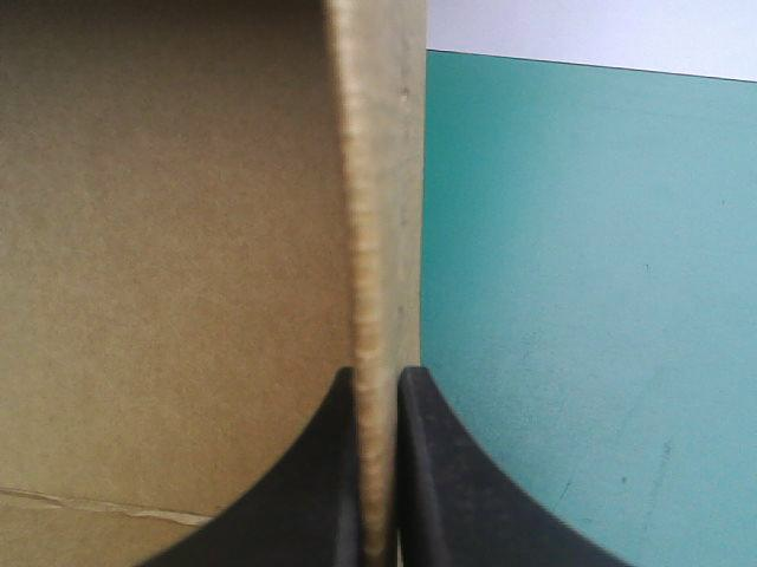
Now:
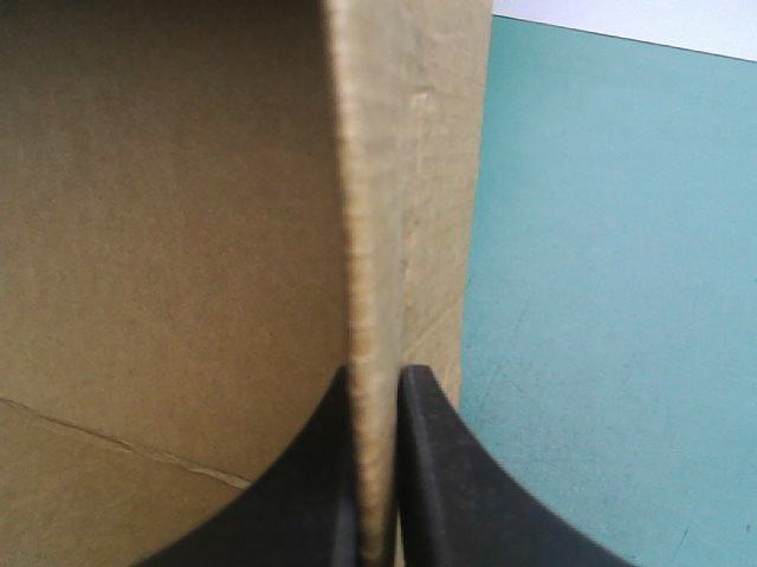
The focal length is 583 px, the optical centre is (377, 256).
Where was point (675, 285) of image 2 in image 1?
[570, 272]
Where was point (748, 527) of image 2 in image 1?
[619, 476]
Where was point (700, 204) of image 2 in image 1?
[596, 203]
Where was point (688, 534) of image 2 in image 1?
[566, 482]
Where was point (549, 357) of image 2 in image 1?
[459, 339]
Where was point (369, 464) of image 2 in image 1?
moved
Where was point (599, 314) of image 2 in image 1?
[503, 301]
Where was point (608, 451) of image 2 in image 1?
[502, 415]
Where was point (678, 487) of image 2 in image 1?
[560, 443]
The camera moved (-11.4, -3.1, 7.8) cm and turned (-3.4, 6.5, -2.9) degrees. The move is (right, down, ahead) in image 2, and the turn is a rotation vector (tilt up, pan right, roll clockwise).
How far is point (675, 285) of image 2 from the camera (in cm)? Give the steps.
Same point in image 1: (570, 272)
Lens distortion: small
Corrected for the turn = (570, 272) rotated by (3.4, -6.5, 2.9) degrees = (499, 245)
Parallax in x = 499 − 675 = -176 px
Pixels from centre = 499 − 377 = 122 px
Depth = (focal length × move right − pixels from centre × move ahead) ÷ parallax = (583 × (-11.4) − 122 × 7.8) ÷ (-176) = (-6646.2 − 951.6) ÷ (-176) = -7597.8 ÷ (-176) = 43.2 cm
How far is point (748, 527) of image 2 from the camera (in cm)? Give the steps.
Same point in image 1: (619, 476)
Lens distortion: small
Corrected for the turn = (619, 476) rotated by (3.4, -6.5, 2.9) degrees = (531, 439)
Parallax in x = 531 − 748 = -217 px
Pixels from centre = 531 − 377 = 154 px
Depth = (focal length × move right − pixels from centre × move ahead) ÷ parallax = (583 × (-11.4) − 154 × 7.8) ÷ (-217) = (-6646.2 − 1201.2) ÷ (-217) = -7847.4 ÷ (-217) = 36.2 cm
